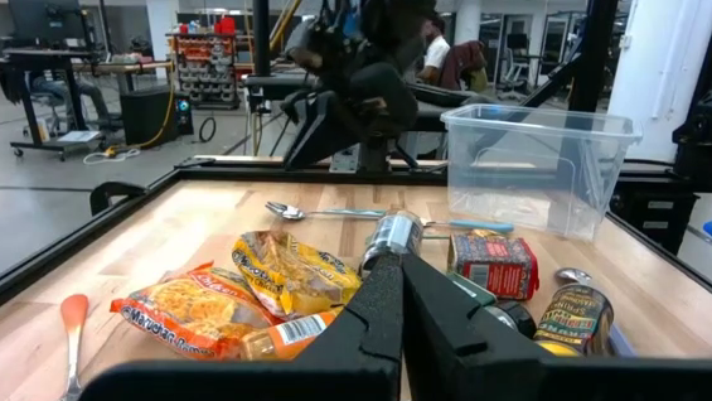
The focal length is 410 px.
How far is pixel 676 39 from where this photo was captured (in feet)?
10.647

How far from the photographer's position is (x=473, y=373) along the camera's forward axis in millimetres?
53

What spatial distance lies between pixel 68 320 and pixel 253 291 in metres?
0.179

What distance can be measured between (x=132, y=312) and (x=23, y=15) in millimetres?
4576

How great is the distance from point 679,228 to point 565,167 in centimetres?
44.4

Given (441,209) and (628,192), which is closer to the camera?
(441,209)

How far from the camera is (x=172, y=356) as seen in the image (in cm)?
33.6

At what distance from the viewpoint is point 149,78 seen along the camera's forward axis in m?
5.178

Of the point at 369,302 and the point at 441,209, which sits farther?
the point at 441,209

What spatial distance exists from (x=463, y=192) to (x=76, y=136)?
4789 mm

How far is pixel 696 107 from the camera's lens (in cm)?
72.8

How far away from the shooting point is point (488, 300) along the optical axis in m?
0.367

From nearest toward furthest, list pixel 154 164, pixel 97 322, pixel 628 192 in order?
pixel 97 322 < pixel 628 192 < pixel 154 164

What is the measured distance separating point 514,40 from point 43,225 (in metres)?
4.758

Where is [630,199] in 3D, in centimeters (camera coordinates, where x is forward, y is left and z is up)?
(77.3, -52.7, 0.1)

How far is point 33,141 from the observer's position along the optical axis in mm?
4037

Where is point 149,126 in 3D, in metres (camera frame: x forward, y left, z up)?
(4.455, 2.259, 0.806)

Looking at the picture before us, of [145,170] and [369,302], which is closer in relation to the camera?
[369,302]

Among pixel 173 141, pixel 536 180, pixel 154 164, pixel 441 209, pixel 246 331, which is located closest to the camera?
pixel 246 331

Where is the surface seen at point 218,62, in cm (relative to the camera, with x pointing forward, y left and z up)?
(516.9, 174.1, 174.9)

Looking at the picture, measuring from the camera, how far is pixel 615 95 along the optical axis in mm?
3521

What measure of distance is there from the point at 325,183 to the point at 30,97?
4.582 metres

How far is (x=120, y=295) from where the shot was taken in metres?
0.417
